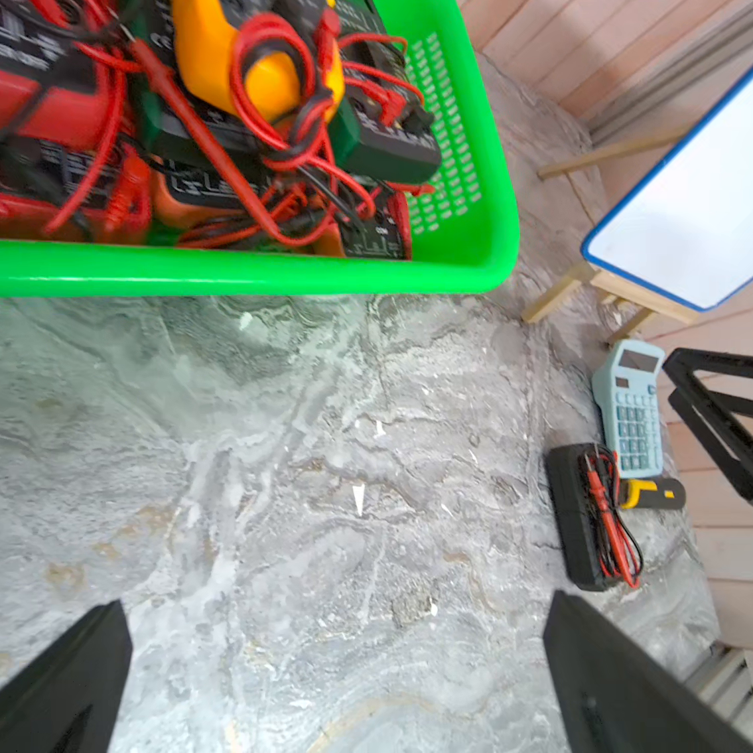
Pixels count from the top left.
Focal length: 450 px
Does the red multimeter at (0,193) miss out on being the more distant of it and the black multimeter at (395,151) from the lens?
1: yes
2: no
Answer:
1: yes
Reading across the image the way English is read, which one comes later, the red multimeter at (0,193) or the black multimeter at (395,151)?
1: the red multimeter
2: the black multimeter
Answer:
2: the black multimeter
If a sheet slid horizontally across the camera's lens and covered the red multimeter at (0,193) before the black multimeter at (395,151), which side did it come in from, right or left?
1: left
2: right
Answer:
1: left
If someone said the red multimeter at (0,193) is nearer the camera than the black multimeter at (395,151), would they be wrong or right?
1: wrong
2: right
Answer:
2: right
